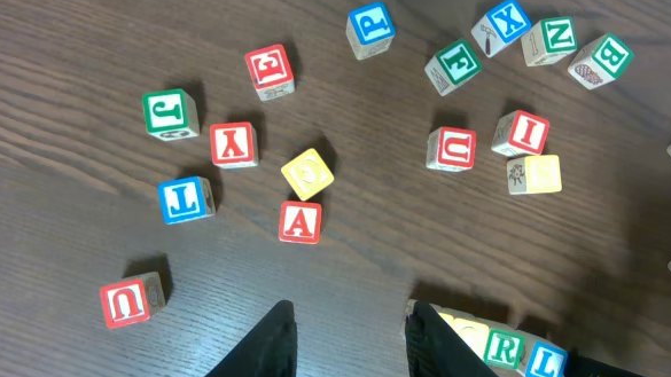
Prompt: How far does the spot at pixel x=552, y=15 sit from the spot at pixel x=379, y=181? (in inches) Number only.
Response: 8.9

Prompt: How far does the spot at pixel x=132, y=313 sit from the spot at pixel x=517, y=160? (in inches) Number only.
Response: 12.6

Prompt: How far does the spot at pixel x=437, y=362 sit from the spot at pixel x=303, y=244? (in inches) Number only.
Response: 9.8

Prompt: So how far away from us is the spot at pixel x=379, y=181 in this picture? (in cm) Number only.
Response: 31.7

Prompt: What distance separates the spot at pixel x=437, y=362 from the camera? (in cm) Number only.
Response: 6.5

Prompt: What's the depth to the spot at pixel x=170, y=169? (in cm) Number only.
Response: 30.7

